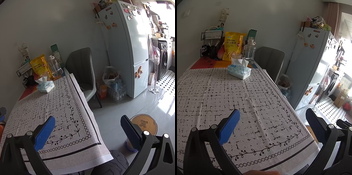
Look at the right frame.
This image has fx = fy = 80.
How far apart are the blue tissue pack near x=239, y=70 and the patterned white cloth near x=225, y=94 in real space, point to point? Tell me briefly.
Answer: roughly 0.189 meters
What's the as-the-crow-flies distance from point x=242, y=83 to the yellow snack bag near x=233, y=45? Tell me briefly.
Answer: Roughly 0.450 meters in a straight line.
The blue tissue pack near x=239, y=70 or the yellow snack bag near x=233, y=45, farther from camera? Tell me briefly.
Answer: The yellow snack bag, by depth.
